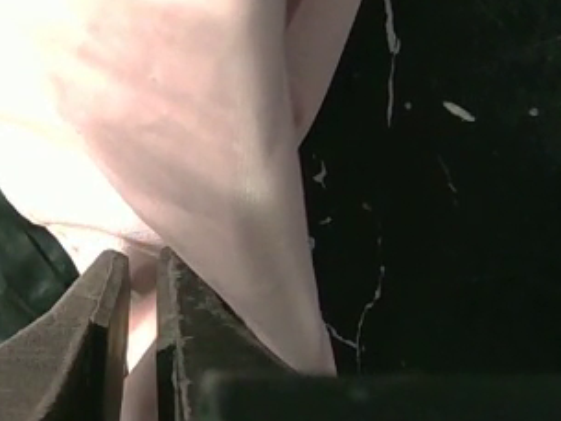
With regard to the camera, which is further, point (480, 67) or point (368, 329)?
point (368, 329)

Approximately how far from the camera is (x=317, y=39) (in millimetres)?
113

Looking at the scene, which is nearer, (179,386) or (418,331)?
(179,386)

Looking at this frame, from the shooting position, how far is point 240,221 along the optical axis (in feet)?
0.416

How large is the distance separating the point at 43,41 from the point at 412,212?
0.241 feet

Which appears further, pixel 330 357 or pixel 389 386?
pixel 330 357

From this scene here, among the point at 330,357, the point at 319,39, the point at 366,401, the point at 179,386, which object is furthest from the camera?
the point at 330,357

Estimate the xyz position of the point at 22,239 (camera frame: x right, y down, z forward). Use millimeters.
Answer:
(-64, 7, 192)

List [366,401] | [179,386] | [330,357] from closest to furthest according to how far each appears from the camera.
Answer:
[366,401]
[179,386]
[330,357]

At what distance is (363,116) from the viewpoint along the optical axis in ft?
0.373

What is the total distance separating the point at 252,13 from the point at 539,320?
56mm

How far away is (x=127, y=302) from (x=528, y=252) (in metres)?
0.063

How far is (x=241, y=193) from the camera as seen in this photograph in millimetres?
125

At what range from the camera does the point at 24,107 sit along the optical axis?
152 millimetres

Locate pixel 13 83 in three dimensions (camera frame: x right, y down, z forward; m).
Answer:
(-0.053, -0.025, 0.151)

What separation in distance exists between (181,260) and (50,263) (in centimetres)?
6.5

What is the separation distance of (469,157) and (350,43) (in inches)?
0.88

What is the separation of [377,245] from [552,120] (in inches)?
1.31

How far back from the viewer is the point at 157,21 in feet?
0.398

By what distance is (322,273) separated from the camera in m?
0.129

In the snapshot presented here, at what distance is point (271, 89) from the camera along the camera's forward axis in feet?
0.381

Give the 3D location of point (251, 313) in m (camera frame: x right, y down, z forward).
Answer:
(-0.005, 0.017, 0.131)

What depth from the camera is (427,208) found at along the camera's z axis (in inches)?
4.42
